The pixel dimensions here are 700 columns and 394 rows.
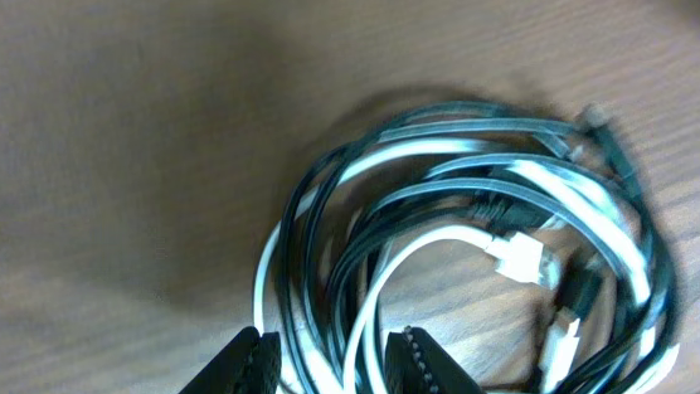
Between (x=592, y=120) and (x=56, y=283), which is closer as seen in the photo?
(x=56, y=283)

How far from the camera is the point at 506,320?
0.160m

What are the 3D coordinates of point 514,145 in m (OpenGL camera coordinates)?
(0.063, 0.020, -0.161)

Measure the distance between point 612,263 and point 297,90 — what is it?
138 mm

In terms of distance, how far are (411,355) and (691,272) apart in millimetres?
162

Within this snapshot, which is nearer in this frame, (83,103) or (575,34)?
(83,103)

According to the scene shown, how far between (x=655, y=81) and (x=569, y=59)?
3.9 cm

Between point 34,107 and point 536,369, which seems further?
point 536,369

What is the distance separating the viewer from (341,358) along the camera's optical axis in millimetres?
142

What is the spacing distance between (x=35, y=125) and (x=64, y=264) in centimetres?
5.0

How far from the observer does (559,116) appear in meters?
0.168

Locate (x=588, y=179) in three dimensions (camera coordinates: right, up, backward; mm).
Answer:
(89, 6, -156)

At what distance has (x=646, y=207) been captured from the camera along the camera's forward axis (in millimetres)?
164

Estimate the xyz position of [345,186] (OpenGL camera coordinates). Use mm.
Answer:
(-2, 4, -152)

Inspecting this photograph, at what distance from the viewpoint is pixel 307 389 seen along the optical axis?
143 mm

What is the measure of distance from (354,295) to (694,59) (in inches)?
6.88

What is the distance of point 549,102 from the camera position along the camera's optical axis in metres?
0.168

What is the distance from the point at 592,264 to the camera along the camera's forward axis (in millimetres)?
166

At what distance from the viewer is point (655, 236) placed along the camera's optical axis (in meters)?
0.162

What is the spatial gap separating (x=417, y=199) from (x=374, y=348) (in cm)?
5.6

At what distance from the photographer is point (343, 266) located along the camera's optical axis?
0.470 ft
